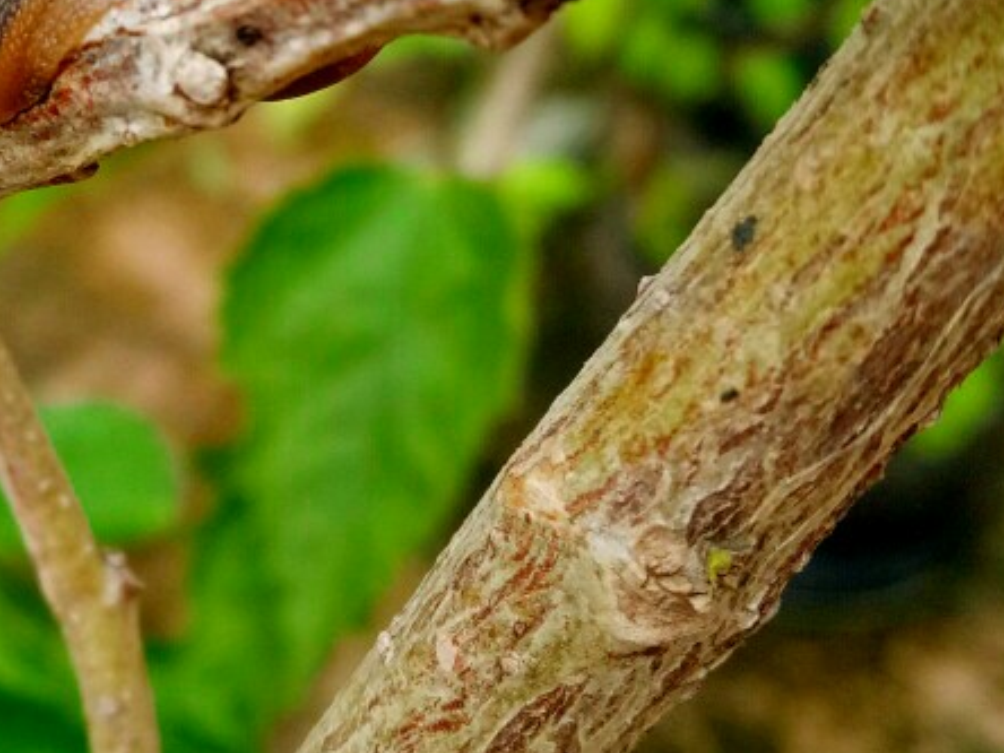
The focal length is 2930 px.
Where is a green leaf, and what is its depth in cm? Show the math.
Pixel: (367, 376)
Endpoints: (304, 645), (414, 175)
Apparent span = √((414 − 304)² + (645 − 175)²) = 483 px
Physical span ≈ 5.0 cm
Depth = focal length × physical span / apparent span = 2930 × 5.0 / 483 = 30.3 cm
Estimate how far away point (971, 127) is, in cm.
12.5
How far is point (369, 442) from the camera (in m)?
0.30
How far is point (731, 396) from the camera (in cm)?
13.2
